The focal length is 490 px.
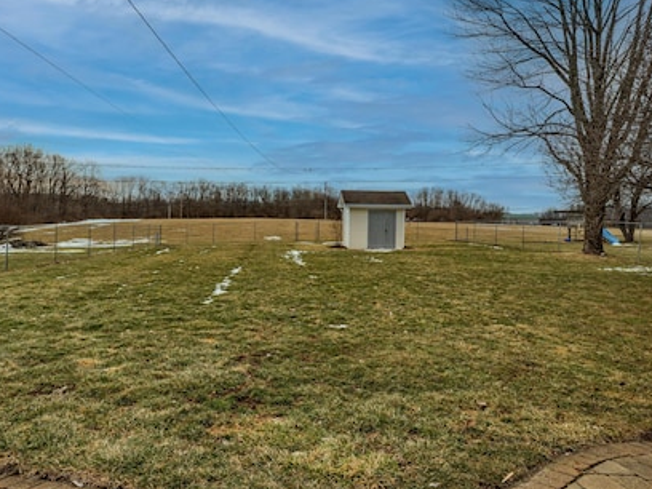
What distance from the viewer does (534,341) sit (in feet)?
20.6

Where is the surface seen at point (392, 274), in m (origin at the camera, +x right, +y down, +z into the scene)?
(1.70, 0.78, 12.95)

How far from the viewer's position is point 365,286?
34.7ft

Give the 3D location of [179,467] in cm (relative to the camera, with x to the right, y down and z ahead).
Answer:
(-82, 124, 267)

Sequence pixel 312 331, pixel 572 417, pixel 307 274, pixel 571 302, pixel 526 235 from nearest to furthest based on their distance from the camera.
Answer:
pixel 572 417 → pixel 312 331 → pixel 571 302 → pixel 307 274 → pixel 526 235

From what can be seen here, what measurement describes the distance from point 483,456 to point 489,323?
4.39 m

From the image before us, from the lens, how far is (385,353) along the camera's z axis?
5396mm

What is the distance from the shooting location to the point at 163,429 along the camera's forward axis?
318cm

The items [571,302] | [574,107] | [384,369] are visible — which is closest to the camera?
[384,369]

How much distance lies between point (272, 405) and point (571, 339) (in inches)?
175

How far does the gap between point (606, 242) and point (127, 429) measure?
36840 mm

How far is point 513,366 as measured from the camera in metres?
5.11

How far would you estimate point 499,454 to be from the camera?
10.1 feet

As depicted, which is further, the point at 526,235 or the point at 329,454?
the point at 526,235

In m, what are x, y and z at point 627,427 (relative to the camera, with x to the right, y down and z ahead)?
(2.16, 1.32, 3.72)

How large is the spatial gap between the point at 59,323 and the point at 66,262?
10842 mm

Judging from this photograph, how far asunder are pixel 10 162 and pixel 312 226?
1339 inches

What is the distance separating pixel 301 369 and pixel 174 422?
160cm

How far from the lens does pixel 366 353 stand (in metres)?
5.37

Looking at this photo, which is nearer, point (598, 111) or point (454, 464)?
point (454, 464)

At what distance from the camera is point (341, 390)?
412cm

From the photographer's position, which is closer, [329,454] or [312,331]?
[329,454]

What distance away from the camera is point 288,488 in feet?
8.25
